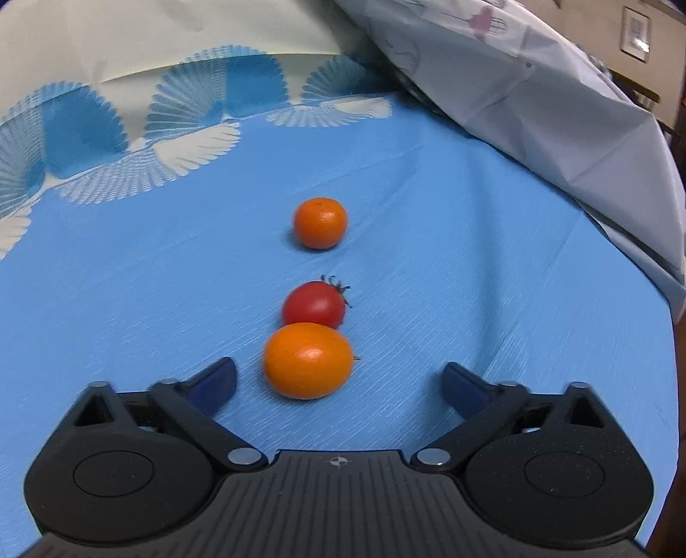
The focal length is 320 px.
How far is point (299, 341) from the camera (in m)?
0.130
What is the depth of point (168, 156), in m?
0.333
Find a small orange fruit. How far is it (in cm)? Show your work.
Location: (308, 359)
Edge pixels: (263, 360), (353, 360)
Apparent span = 353 - 263 = 90 px
True span: about 3.8 cm
Depth = focal length * true span / apparent span = 320 * 3.8 / 90 = 13.5 cm
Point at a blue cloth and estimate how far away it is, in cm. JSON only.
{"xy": [465, 260], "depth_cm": 21.4}
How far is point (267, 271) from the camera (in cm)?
20.0
